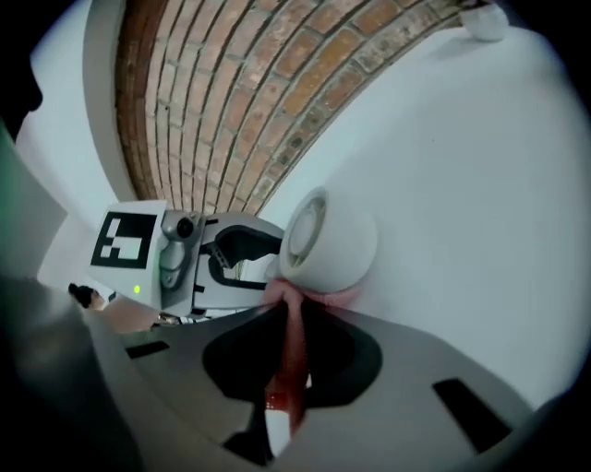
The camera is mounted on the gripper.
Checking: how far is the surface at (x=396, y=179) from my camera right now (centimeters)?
9.1
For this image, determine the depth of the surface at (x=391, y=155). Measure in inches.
4.1
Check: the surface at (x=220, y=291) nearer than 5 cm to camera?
No
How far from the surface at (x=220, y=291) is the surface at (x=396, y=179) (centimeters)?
17.3
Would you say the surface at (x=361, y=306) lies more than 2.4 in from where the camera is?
Yes
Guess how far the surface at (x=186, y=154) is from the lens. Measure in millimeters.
365
